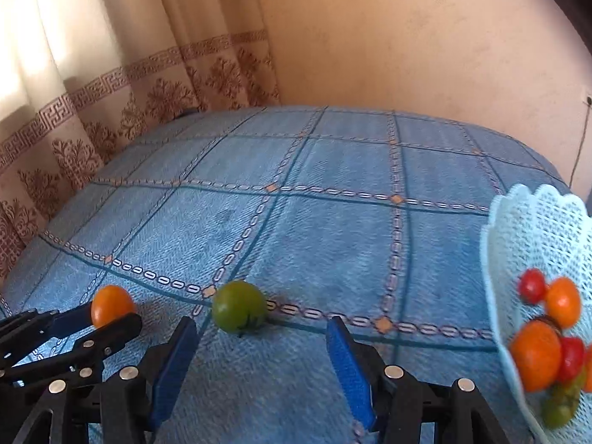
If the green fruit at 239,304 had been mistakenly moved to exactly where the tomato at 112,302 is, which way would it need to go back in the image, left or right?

right

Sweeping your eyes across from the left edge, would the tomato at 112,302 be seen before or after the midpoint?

before

